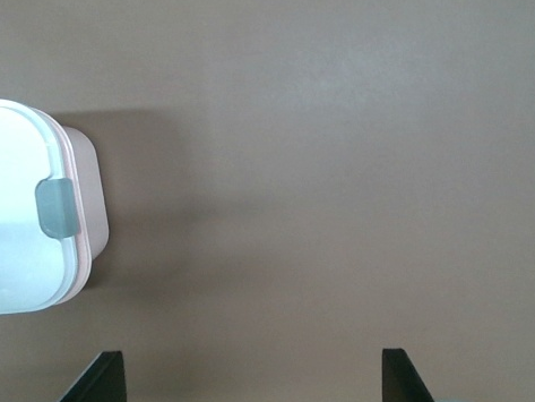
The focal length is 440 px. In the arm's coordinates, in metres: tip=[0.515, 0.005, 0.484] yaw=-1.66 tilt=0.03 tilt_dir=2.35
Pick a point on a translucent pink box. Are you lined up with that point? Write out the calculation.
Translucent pink box: at (80, 222)
Going straight down, the gripper lands at: (279, 192)
Error right in the picture: about -0.234 m
Error up in the picture: about -0.018 m
Picture right, in the arm's axes = (cos(yaw), sin(yaw)) = (cos(-1.66), sin(-1.66)) = (-0.089, -0.996)
Picture up, in the arm's axes = (-sin(yaw), cos(yaw)) = (0.996, -0.089)
Move = error right * picture right + error up * picture up = -0.234 * (-0.089, -0.996) + (-0.018) * (0.996, -0.089) = (0.003, 0.235) m
Target = tip + move = (0.515, 0.005) + (0.003, 0.235) = (0.518, 0.240) m
Length of the move = sqrt(0.003^2 + 0.235^2) = 0.235 m
Lined up (within 0.02 m)? 0.235 >= 0.02, so no
